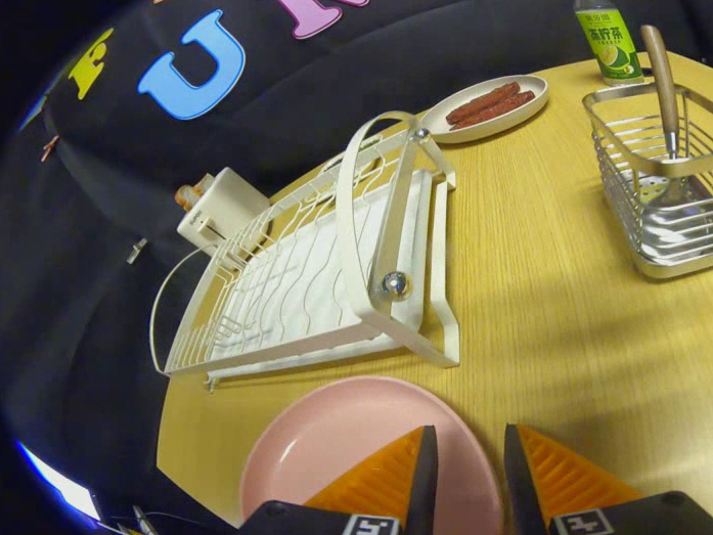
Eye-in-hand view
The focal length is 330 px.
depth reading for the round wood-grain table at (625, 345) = 130 mm
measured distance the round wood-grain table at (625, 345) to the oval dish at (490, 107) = 396 mm
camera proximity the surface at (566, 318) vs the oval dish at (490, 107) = The surface at (566, 318)
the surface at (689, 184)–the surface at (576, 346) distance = 151 mm
